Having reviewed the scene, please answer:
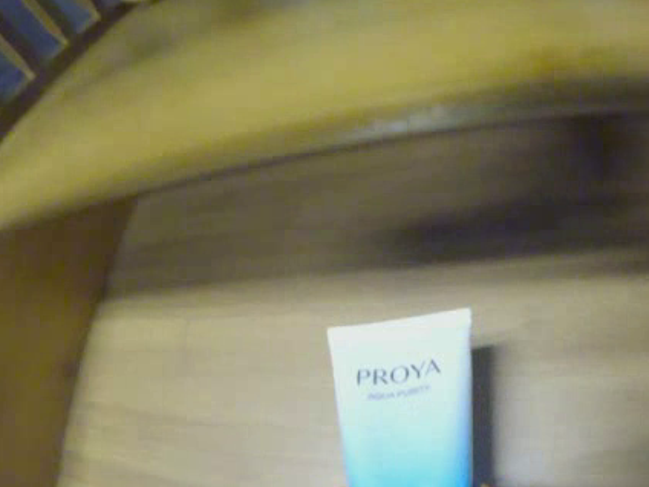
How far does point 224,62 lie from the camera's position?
7.73 inches

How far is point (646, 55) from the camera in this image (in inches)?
4.27

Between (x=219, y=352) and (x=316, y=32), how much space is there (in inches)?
7.04

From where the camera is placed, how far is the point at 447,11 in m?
0.16

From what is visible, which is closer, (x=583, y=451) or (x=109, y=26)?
(x=583, y=451)

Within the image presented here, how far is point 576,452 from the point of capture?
15.6cm

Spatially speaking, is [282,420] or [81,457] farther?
[81,457]

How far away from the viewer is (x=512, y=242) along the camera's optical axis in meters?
0.22

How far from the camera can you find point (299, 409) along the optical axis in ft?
0.70

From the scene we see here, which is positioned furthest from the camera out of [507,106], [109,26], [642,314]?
[109,26]

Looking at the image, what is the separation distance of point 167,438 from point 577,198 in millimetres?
249

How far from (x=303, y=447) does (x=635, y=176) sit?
0.22 meters

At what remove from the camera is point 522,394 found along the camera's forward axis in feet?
0.59

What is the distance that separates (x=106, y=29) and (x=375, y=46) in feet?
1.00

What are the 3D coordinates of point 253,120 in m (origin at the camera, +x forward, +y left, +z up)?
(0.155, 0.024, 0.045)

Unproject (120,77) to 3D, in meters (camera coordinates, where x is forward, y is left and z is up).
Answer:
(0.247, 0.115, 0.106)

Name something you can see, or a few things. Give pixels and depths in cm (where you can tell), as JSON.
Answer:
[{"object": "white-and-blue tube", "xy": [407, 460]}, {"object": "countertop", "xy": [377, 46], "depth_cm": 15.6}]

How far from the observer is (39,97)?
297 mm
